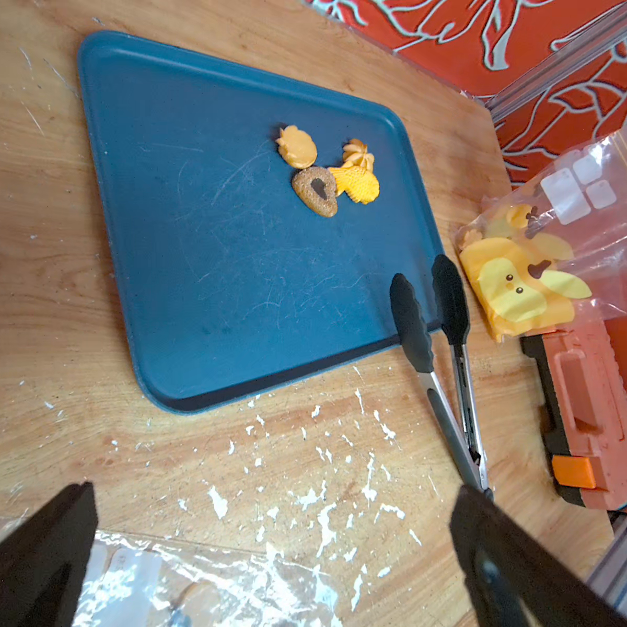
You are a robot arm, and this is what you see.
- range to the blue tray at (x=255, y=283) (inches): 11
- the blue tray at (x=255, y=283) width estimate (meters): 0.27
